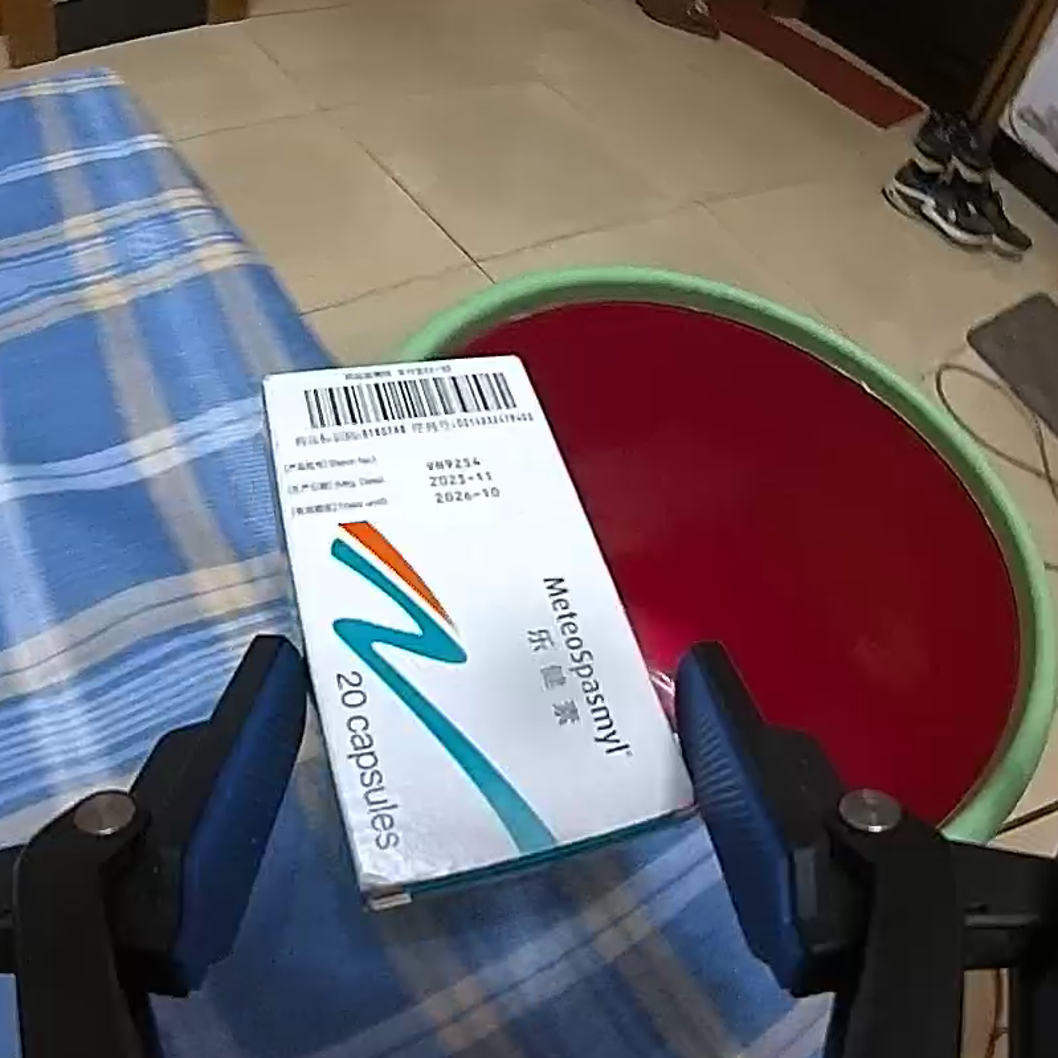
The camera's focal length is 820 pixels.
If the right half of the photo were blacked out, could you still see the part of the red bin at pixel (1026, 630)?
=> no
If this photo were rotated 180 degrees, would the red bin at pixel (1026, 630) end up left of centre?
=> yes
